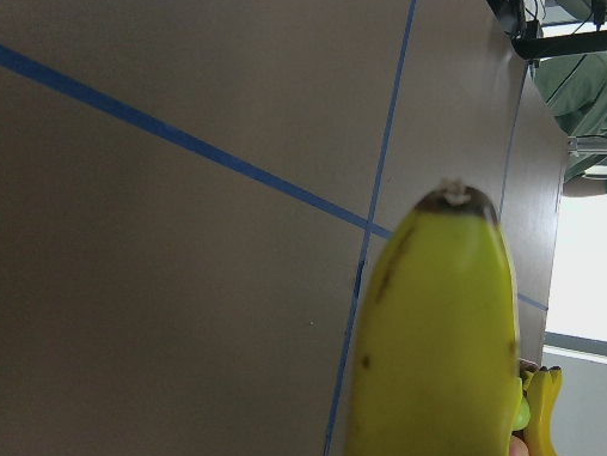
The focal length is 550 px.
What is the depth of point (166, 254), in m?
0.373
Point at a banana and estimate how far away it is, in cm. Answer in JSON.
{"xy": [436, 384], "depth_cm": 10.9}
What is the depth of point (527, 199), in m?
1.068
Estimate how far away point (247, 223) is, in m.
0.437
